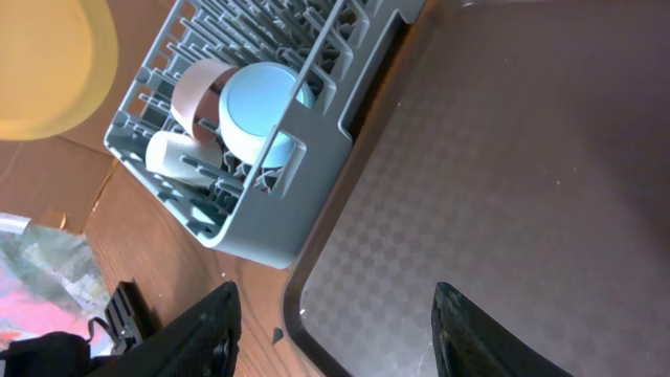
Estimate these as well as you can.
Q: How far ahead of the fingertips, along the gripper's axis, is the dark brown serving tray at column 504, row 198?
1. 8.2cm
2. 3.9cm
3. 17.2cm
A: 3. 17.2cm
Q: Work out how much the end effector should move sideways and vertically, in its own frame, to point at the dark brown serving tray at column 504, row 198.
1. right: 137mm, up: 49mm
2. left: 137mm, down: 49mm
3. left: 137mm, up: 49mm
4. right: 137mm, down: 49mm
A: 4. right: 137mm, down: 49mm
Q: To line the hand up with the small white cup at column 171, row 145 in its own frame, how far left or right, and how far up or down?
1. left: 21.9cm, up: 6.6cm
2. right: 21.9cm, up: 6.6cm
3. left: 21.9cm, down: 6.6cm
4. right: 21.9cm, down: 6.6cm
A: 3. left: 21.9cm, down: 6.6cm
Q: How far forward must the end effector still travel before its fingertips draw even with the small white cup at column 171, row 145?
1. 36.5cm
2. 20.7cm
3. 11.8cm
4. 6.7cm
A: 1. 36.5cm
